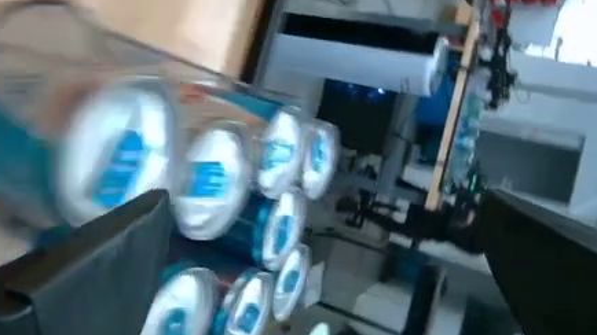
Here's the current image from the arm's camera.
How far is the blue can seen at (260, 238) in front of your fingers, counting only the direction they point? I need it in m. Roughly 0.119 m
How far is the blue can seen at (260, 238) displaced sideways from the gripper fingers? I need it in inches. Left: 1.0 in
